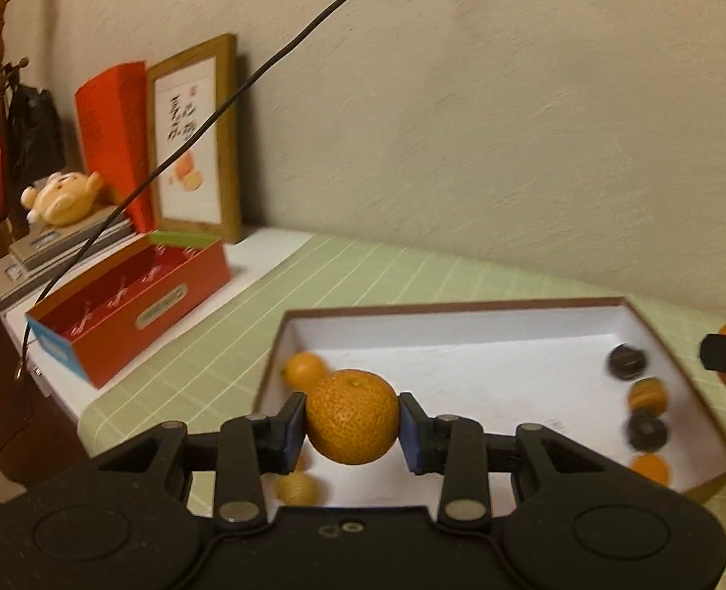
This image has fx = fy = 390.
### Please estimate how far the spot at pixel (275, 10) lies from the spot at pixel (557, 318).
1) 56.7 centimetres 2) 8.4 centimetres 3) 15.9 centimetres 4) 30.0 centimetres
1)

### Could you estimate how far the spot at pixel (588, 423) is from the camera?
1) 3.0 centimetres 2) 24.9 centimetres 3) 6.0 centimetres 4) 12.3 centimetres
2)

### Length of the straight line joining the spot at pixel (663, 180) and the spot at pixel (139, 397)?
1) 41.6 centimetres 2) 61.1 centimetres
2)

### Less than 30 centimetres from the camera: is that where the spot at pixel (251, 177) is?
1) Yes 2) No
2)

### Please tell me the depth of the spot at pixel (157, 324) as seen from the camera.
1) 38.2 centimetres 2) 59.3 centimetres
1)

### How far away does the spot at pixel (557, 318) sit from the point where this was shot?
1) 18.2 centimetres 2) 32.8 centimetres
2)

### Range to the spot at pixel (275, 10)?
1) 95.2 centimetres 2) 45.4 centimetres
2)

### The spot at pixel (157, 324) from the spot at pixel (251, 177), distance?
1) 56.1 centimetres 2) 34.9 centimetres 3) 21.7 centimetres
2)

